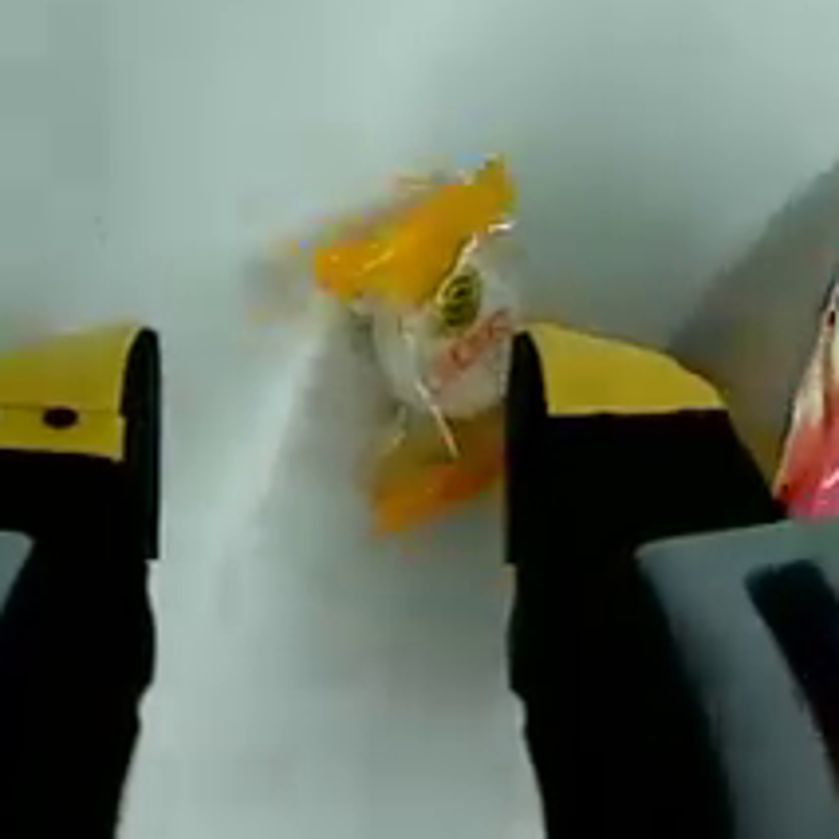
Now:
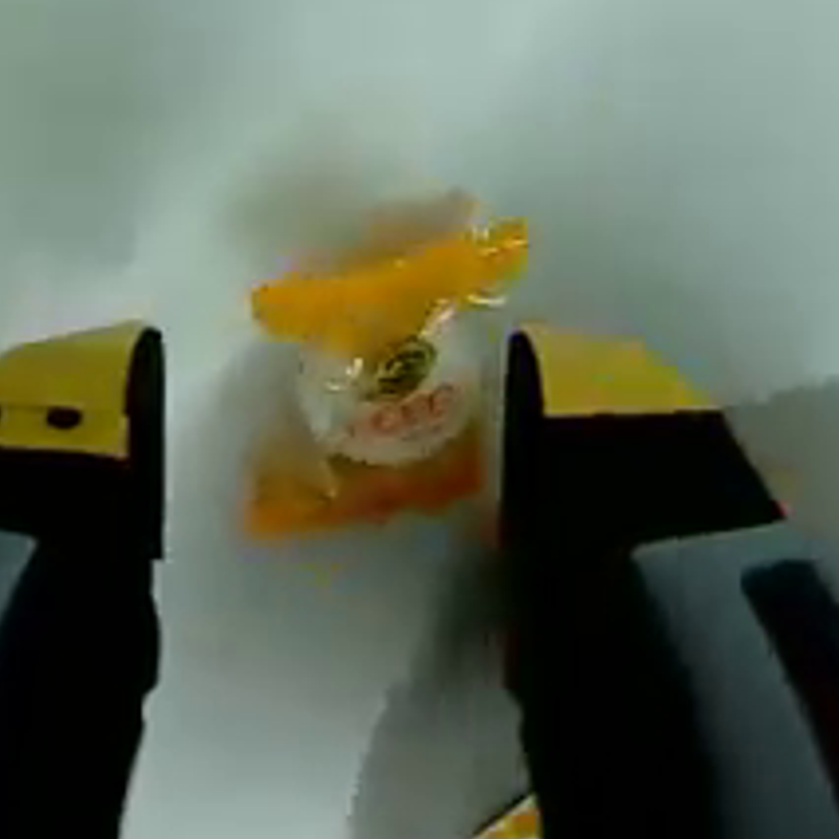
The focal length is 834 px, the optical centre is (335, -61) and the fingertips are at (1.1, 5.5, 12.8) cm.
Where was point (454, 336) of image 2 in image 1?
[488, 263]
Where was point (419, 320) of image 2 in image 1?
[455, 252]
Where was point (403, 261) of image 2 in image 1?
[426, 208]
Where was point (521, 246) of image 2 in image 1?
[508, 177]
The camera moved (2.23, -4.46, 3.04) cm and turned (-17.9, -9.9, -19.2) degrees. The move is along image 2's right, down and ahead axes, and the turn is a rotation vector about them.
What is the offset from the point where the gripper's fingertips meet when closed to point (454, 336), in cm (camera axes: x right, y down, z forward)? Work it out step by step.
Match in image 1: (488, 263)
Lens distortion: significant, but it mostly cancels in the depth
Corrected for the turn = (488, 263) rotated by (17.9, 9.9, 19.2) degrees = (553, 51)
Shift in y = 51 - 336 = -285 px
Pixels from centre = 51 - (-61) = 112 px
Depth = (focal length × move down - pixels from centre × move ahead) / shift = (834 × (-4.46) - 112 × 3.04) / (-285) = (-3719.64 - 340.48) / (-285) = -4060.12 / (-285) = 14.2 cm
Right of the camera ≈ 2.2 cm
Down from the camera ≈ 7.4 cm
From the fingertips = (right, down, depth) - fingertips = (2.2, 7.4, 14.2) - (1.1, 5.5, 12.8) = (1.1, 1.9, 1.4) cm
Would closing now pinch that exact spot? no
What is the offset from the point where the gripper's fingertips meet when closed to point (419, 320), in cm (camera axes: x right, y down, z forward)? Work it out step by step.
Match in image 1: (455, 252)
Lens distortion: significant, but it mostly cancels in the depth
Corrected for the turn = (455, 252) rotated by (17.9, 9.9, 19.2) degrees = (527, 31)
Shift in y = 31 - 320 = -289 px
Pixels from centre = 31 - (-61) = 92 px
Depth = (focal length × move down - pixels from centre × move ahead) / shift = (834 × (-4.46) - 92 × 3.04) / (-289) = (-3719.64 - 279.68) / (-289) = -3999.32 / (-289) = 13.8 cm
Right of the camera ≈ 1.5 cm
Down from the camera ≈ 6.8 cm
From the fingertips = (right, down, depth) - fingertips = (1.5, 6.8, 13.8) - (1.1, 5.5, 12.8) = (0.4, 1.3, 1.0) cm
Would closing now pinch that exact spot? maybe
